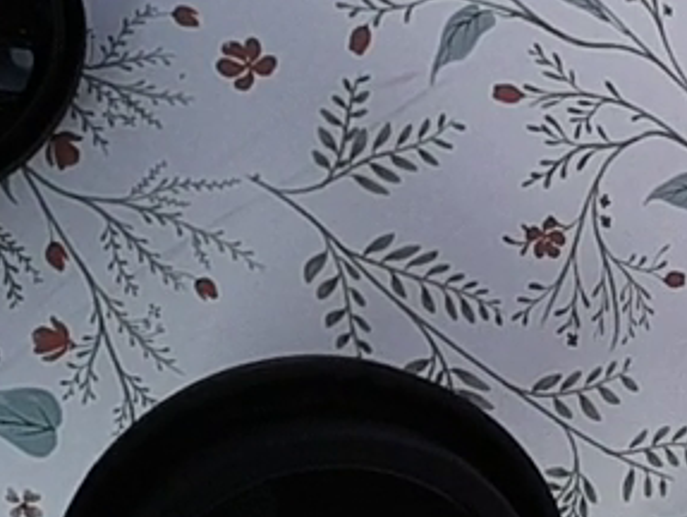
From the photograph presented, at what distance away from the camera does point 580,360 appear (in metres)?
0.25

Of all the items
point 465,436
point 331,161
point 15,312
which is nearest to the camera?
point 465,436

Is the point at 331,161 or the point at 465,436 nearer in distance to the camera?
the point at 465,436

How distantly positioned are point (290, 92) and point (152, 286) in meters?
0.07

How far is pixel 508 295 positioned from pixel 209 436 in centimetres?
15.0

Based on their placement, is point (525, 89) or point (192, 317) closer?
point (192, 317)

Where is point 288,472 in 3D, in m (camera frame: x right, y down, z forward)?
(-0.008, 0.031, 0.114)

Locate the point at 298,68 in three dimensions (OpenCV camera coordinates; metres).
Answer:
(-0.013, -0.058, 0.243)

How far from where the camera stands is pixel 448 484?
11.6 cm

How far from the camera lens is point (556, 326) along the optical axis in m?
0.25

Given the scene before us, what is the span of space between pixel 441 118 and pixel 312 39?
4.7 cm

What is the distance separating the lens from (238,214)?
0.24 meters

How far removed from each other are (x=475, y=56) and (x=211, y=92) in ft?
0.28

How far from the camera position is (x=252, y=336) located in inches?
9.19

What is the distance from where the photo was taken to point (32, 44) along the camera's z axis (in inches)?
8.58

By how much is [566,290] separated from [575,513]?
0.234 feet

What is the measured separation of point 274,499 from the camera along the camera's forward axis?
0.11 metres

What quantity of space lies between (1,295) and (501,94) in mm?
166

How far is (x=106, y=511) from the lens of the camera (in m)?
0.12

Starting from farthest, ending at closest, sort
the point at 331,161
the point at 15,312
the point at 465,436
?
the point at 331,161 > the point at 15,312 > the point at 465,436

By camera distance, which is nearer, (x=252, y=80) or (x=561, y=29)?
(x=252, y=80)

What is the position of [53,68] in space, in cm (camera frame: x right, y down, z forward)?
(-7.6, -5.1, 20.3)

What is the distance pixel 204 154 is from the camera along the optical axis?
23.5 cm
